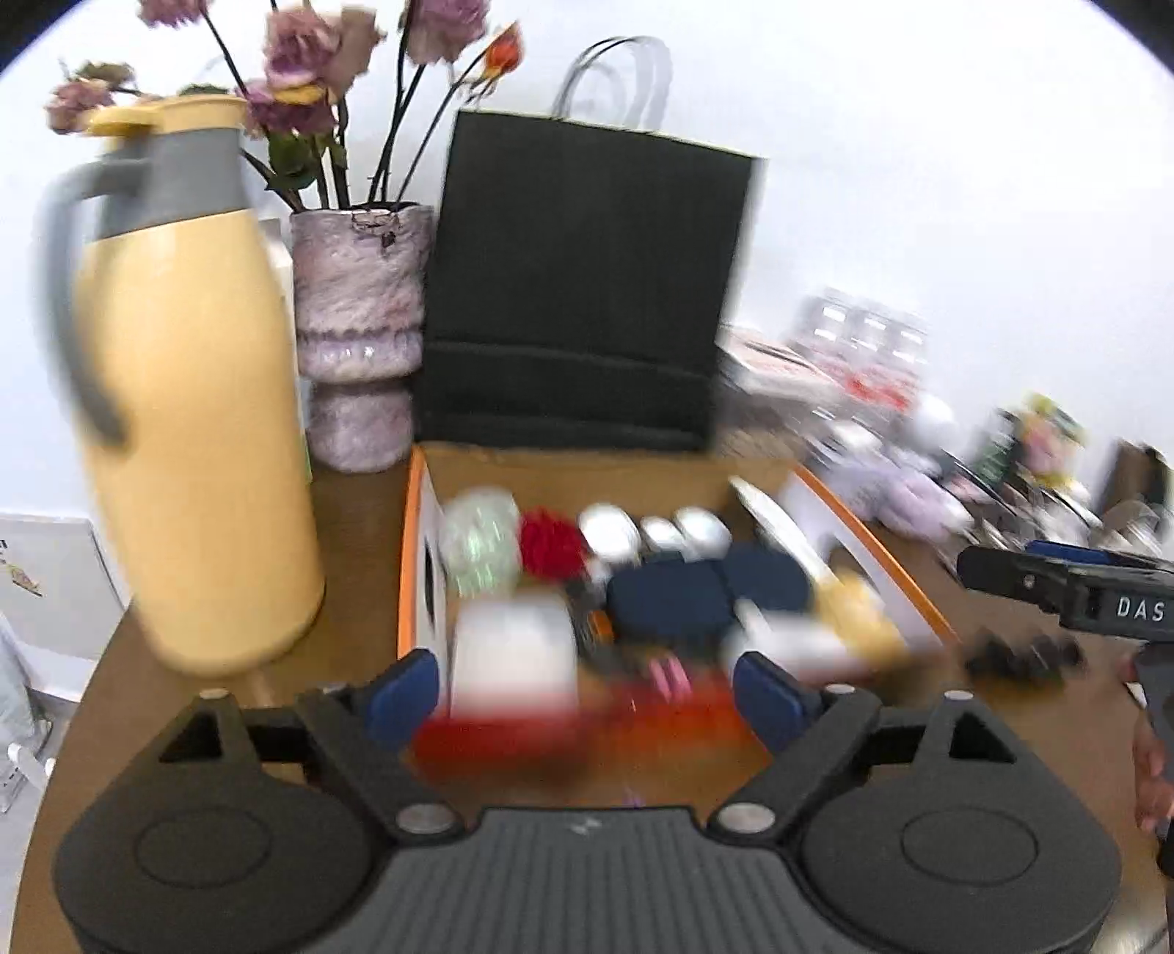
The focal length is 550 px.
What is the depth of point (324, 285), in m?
0.348
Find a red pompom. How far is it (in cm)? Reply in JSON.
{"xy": [548, 544], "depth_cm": 36.0}
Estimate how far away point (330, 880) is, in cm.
4.5
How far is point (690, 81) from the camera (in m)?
0.379
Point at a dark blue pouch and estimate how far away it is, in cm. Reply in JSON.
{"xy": [675, 602], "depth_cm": 31.9}
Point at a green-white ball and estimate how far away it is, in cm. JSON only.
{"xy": [481, 547], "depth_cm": 33.0}
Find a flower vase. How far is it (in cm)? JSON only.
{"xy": [359, 329], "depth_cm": 37.5}
